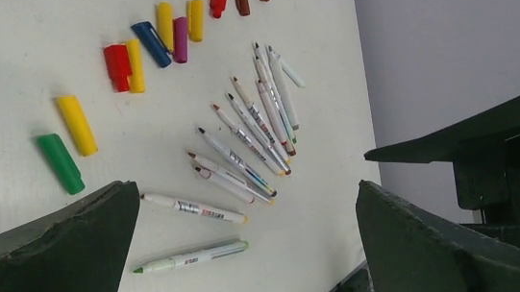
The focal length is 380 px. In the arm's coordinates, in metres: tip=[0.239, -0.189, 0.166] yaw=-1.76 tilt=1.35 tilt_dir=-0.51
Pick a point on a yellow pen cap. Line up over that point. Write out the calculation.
Yellow pen cap: pixel (69, 106)
Spot straight below the gripper: (51, 212)
Gap right in the picture ≈ -0.006 m (measured parallel to the ground, though from here the point appears right of the landing spot)
Gap up in the picture ≈ 0.066 m
Picture right, in the arm's axes = (cos(yaw), sin(yaw)) = (cos(-1.76), sin(-1.76)) = (-0.188, -0.982)
Picture up, in the arm's axes = (-sin(yaw), cos(yaw)) = (0.982, -0.188)
Move = gap right * picture right + gap up * picture up = -0.006 * (-0.188, -0.982) + 0.066 * (0.982, -0.188) = (0.066, -0.007) m
Target = tip + move = (0.239, -0.189) + (0.066, -0.007) = (0.305, -0.196) m
Length of the move = sqrt(0.066^2 + (-0.007)^2) = 0.066 m
Lined up already (within 0.02 m)? 0.066 >= 0.02, so no
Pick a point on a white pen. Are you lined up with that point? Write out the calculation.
White pen: pixel (177, 261)
Spot straight below the gripper: (51, 212)
Gap right in the picture ≈ 0.105 m
Gap up in the picture ≈ -0.029 m
Picture right, in the arm's axes = (cos(yaw), sin(yaw)) = (cos(-1.76), sin(-1.76)) = (-0.188, -0.982)
Picture up, in the arm's axes = (-sin(yaw), cos(yaw)) = (0.982, -0.188)
Move = gap right * picture right + gap up * picture up = 0.105 * (-0.188, -0.982) + (-0.029) * (0.982, -0.188) = (-0.048, -0.098) m
Target = tip + move = (0.239, -0.189) + (-0.048, -0.098) = (0.191, -0.287) m
Length of the move = sqrt((-0.048)^2 + (-0.098)^2) = 0.109 m
Lined up (within 0.02 m)? 0.109 >= 0.02, so no
